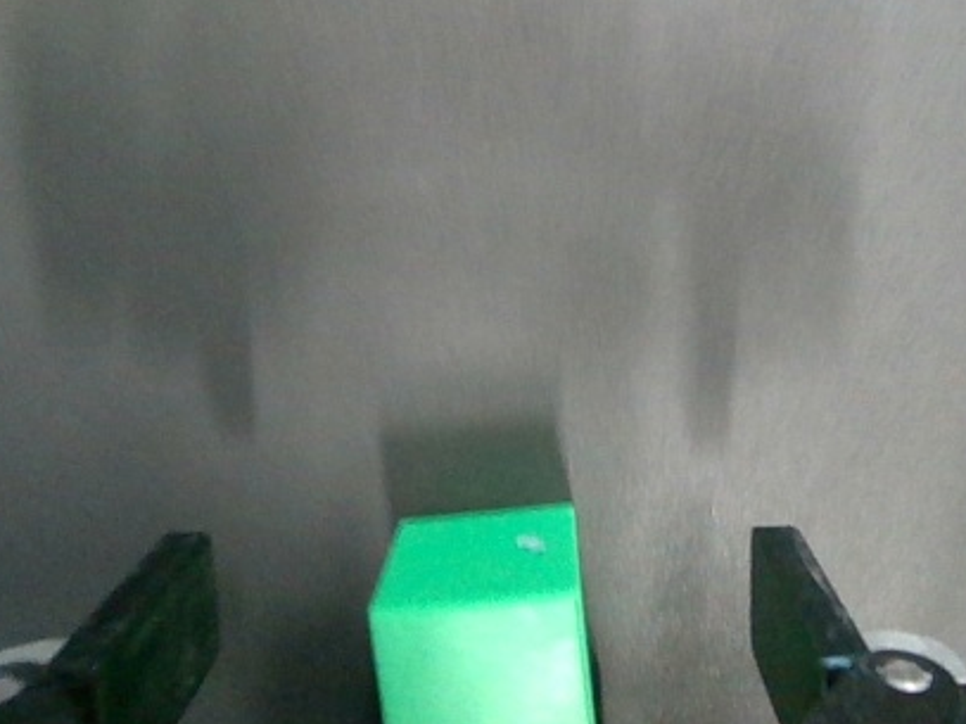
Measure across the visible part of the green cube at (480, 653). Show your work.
True size ≈ 3.3 cm
Opposite edges: (376, 664), (587, 643)
Apparent size = √((587 − 376)² + (664 − 643)²) = 212 px
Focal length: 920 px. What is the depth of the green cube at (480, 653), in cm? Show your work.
Distance from the camera = focal length × true size ÷ apparent size = 920 × 3.3 ÷ 212 = 14.3 cm
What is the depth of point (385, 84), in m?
0.174
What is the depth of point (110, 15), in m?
0.176
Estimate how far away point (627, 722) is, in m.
0.188
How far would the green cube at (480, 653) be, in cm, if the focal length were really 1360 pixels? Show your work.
Distance from the camera = focal length × true size ÷ apparent size = 1360 × 3.3 ÷ 212 = 21.2 cm
